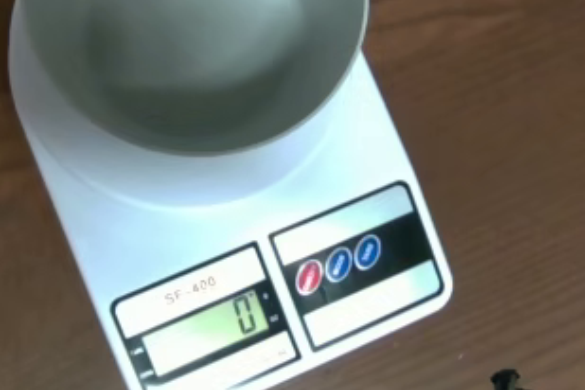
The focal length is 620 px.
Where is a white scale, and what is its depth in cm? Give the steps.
Position in the image: (260, 252)
Opposite edges: (66, 230), (384, 103)
Size in pixels = √((384 − 66)² + (230 − 103)²) = 342 px
Physical size ≈ 15.0 cm
Depth = focal length × physical size ÷ size in pixels = 620 × 15.0 ÷ 342 = 27.2 cm
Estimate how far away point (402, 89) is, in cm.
30.3
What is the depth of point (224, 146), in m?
0.21
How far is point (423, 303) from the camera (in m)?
0.28
